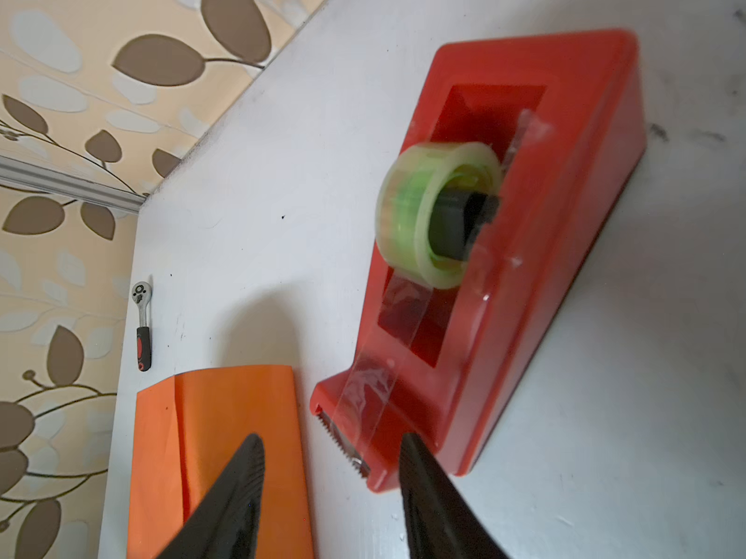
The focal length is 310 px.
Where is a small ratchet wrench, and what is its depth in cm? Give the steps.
Position in the image: (141, 325)
Opposite edges: (141, 282), (141, 370)
Size in the image = 370 - 282 = 88 px
Real size ~ 14.2 cm
Distance from the camera = focal length * real size / size in the image = 310 * 14.2 / 88 = 50.0 cm
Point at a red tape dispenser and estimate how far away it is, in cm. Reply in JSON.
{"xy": [575, 169], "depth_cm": 8.6}
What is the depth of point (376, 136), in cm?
21.8
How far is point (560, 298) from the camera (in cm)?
12.2
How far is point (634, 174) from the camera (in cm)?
11.9
